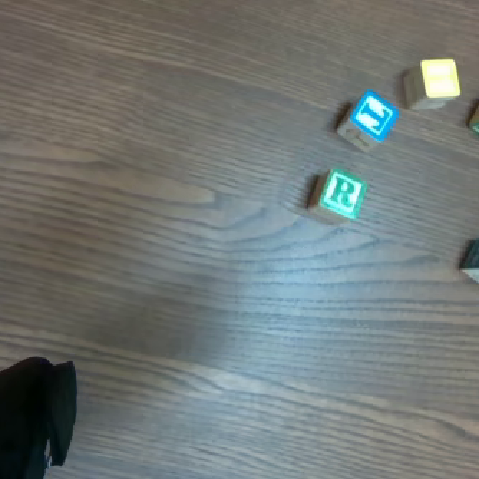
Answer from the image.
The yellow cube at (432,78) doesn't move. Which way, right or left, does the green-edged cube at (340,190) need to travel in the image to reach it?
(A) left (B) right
(B) right
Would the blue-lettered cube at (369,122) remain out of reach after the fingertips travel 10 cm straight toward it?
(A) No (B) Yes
(B) Yes
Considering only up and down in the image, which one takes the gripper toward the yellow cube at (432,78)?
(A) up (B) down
(A) up
